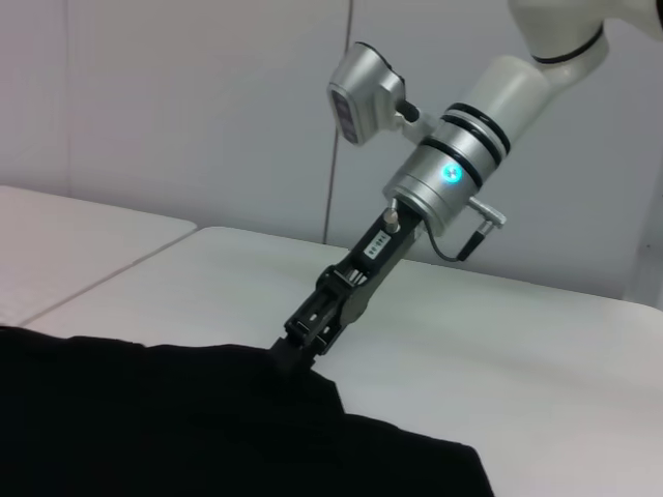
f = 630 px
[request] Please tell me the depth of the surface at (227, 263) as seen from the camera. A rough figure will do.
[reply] It's roughly 0.73 metres from the lens.
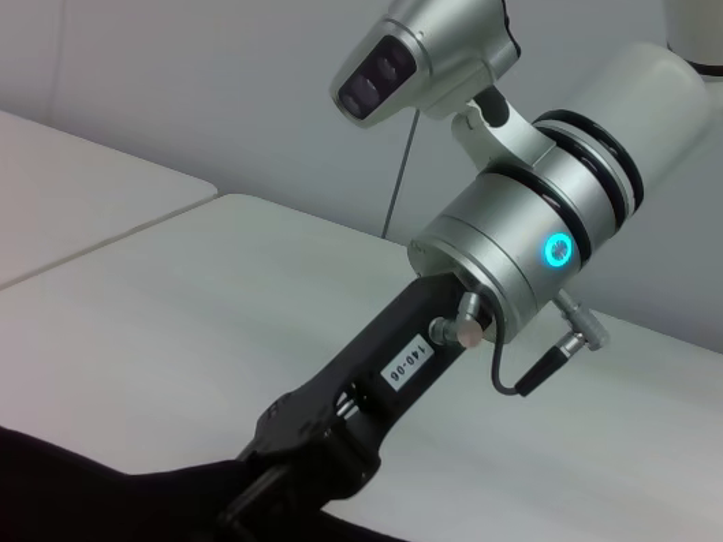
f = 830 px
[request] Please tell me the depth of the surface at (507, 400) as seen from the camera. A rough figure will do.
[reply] It's roughly 0.56 metres from the lens.
